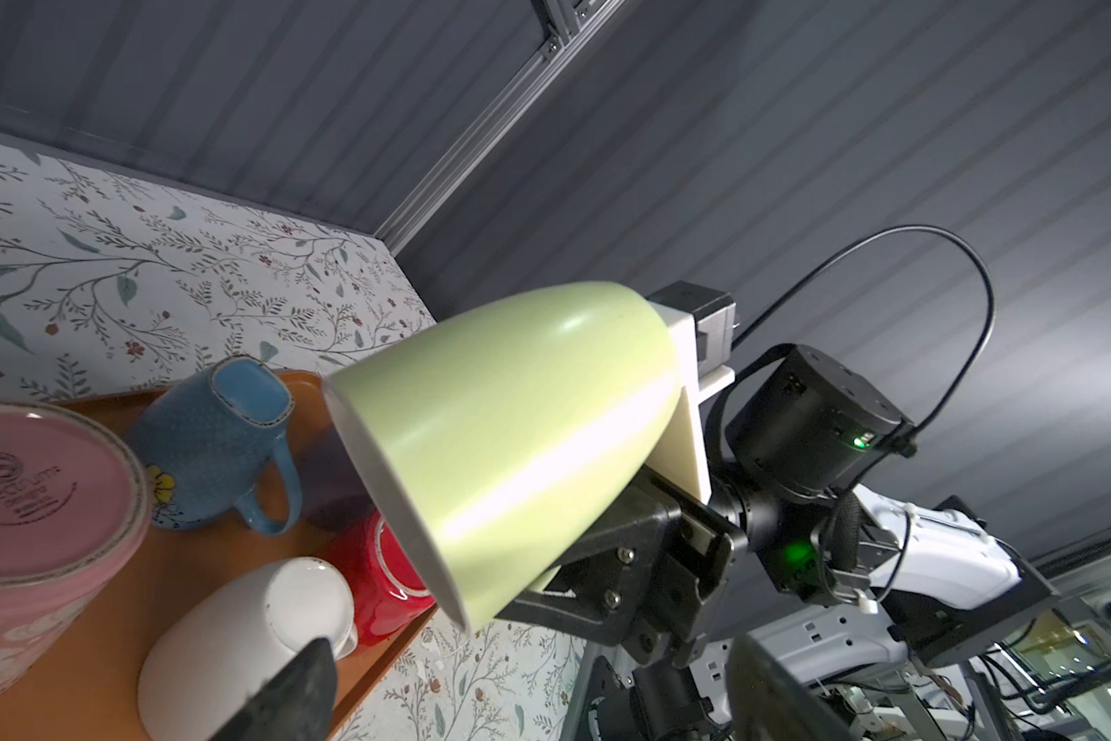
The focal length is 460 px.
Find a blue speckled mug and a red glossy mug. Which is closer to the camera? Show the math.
Blue speckled mug: pixel (212, 445), depth: about 28.0 cm
Red glossy mug: pixel (387, 586), depth: about 32.2 cm
Compare the depths: 28.0 < 32.2
Closer to the camera: blue speckled mug
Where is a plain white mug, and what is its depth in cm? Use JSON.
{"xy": [247, 643], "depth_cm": 22.6}
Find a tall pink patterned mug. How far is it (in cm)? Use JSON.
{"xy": [1, 516], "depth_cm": 16.5}
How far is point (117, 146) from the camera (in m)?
0.463
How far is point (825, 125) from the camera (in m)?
0.642
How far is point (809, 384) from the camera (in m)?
0.220
